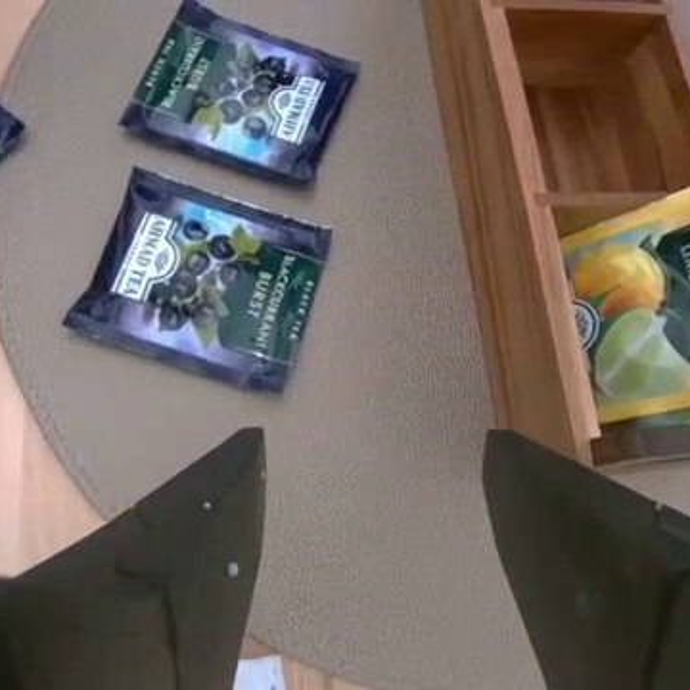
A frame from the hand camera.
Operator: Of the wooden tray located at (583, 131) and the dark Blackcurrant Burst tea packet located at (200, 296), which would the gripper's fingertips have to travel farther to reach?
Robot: The wooden tray
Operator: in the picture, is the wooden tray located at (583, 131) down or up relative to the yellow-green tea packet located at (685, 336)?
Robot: Up
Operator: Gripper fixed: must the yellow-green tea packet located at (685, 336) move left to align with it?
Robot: Yes
